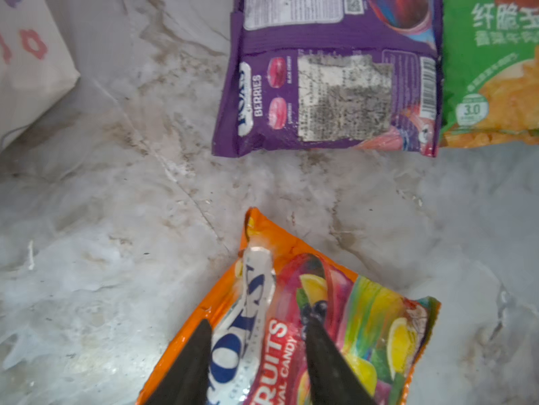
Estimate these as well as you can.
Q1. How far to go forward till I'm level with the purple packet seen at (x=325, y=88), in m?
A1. 0.093 metres.

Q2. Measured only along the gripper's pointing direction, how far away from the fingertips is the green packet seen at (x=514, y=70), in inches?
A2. 4.2 inches.

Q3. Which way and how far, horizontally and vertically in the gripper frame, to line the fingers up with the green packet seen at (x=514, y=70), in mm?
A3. 172 millimetres right, 93 millimetres up.

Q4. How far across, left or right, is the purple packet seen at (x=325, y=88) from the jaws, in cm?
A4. 4.3 centimetres right.

